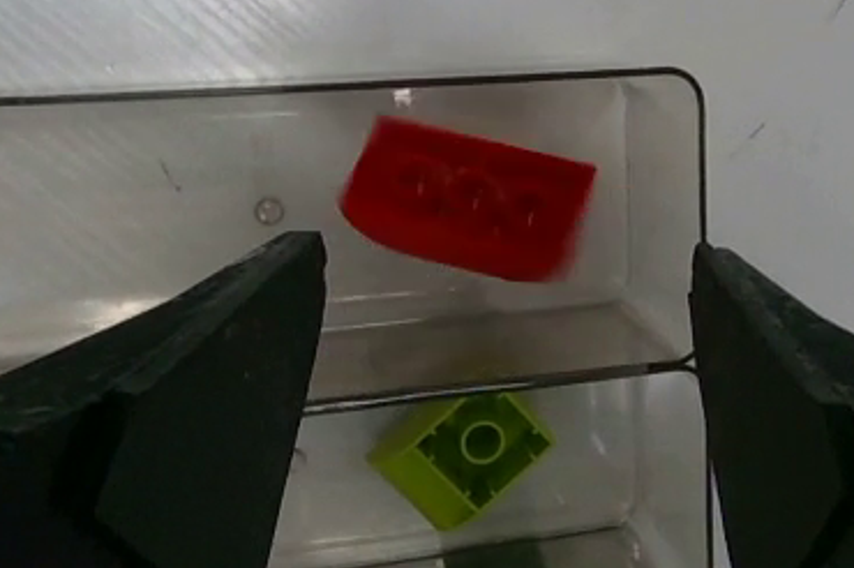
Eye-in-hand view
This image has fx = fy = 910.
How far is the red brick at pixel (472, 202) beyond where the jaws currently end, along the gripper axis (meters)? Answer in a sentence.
The red brick at pixel (472, 202) lies ahead of the gripper tips, along the gripper axis, by 0.069 m.
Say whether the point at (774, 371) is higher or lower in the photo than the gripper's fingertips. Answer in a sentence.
In the photo, the point at (774, 371) appears lower than the gripper's fingertips.
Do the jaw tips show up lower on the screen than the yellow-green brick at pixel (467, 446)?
No.
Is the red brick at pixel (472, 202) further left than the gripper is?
Yes
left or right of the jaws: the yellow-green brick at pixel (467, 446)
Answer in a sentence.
The yellow-green brick at pixel (467, 446) lies to the gripper's left.
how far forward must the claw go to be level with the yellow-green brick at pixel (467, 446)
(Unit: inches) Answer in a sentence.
The remaining forward travel before the fingers are even with the yellow-green brick at pixel (467, 446) is 1.0 in.
